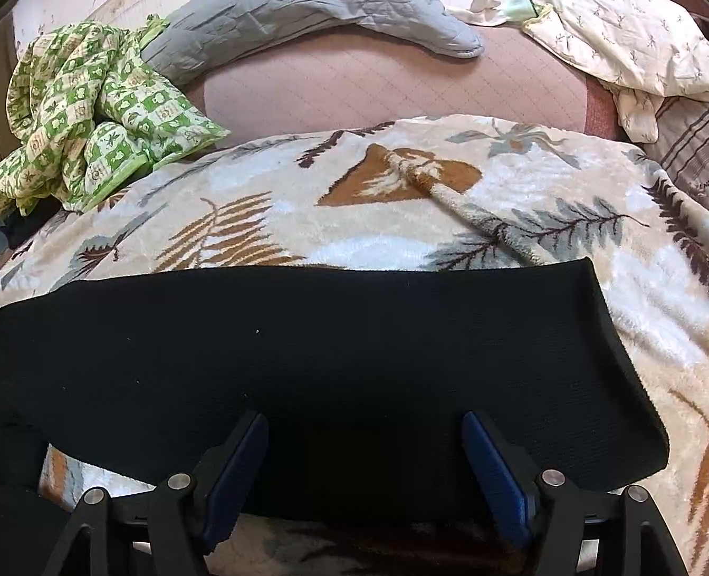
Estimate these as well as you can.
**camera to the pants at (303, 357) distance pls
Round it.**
13 cm

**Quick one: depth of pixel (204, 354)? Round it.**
13 cm

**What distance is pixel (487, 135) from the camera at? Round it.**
34 cm

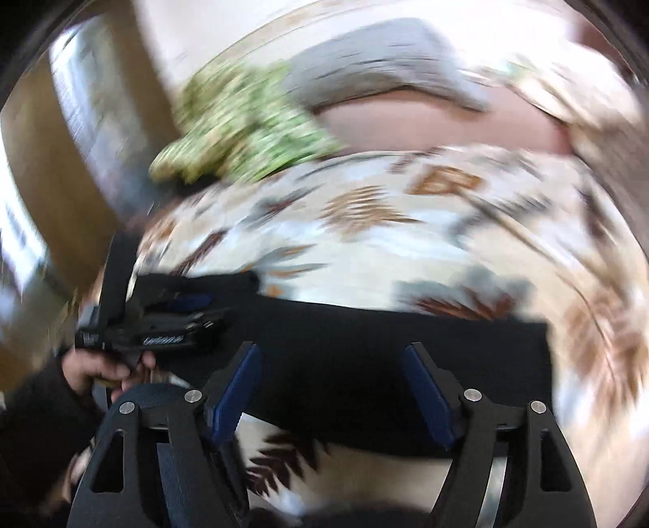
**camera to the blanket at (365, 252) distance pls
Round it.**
30 cm

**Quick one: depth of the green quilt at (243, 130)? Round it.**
56 cm

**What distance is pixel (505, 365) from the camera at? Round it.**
15 cm

